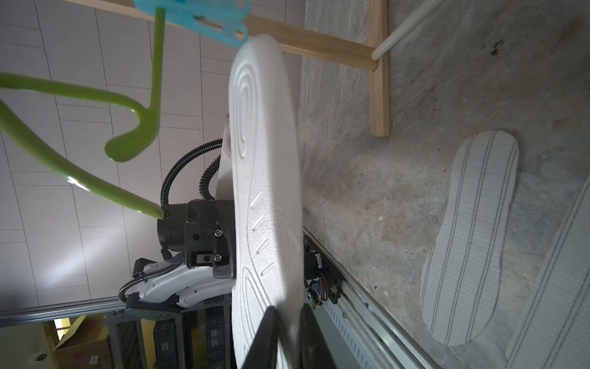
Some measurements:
Query: What's the depth to the insole located at (459,287), in centimeters? Roughly is fine. Reply in plain English.
Result: Estimated at 23 cm.
Query: How long is the insole located at (459,287) please, in centimeters? Roughly is fine. Reply in plain English.
Result: Somewhere around 22 cm.
